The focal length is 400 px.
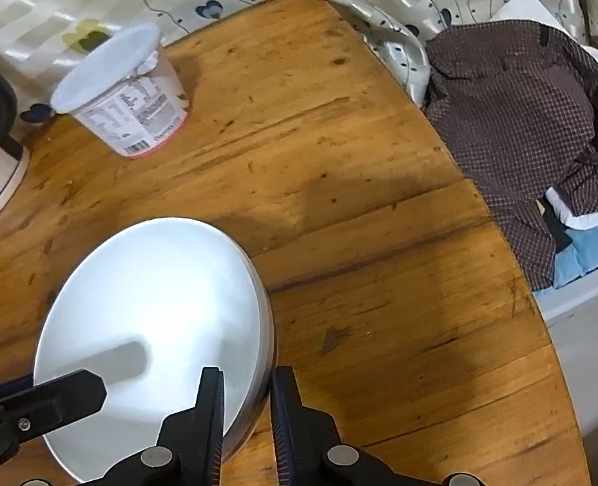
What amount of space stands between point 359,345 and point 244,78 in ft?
0.907

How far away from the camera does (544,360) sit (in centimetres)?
15.8

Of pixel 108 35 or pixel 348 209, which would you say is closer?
pixel 348 209

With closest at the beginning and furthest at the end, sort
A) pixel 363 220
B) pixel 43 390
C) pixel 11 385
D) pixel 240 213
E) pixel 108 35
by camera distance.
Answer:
pixel 43 390
pixel 11 385
pixel 363 220
pixel 240 213
pixel 108 35

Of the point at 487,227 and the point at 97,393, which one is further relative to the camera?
the point at 487,227

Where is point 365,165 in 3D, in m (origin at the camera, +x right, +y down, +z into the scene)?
(0.044, -0.050, 0.253)

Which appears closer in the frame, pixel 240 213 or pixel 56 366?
pixel 56 366

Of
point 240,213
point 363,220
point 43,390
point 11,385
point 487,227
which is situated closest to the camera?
point 43,390

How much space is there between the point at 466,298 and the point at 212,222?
17.0 centimetres

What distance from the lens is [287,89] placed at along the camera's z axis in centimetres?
32.3

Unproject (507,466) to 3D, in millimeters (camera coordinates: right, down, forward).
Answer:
(98, 96, 139)

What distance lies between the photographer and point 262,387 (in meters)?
0.117

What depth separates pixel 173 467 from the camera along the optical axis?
68 millimetres

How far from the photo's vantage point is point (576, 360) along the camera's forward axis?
0.647m

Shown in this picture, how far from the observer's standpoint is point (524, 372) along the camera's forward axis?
0.159 m

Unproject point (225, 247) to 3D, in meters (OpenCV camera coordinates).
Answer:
(-0.028, 0.002, 0.149)

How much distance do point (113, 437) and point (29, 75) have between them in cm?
51.0

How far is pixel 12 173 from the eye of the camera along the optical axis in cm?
41.4

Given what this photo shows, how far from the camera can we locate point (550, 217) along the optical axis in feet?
1.644

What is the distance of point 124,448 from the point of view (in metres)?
0.138

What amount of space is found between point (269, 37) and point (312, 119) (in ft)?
0.555

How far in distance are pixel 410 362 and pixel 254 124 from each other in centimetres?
22.1
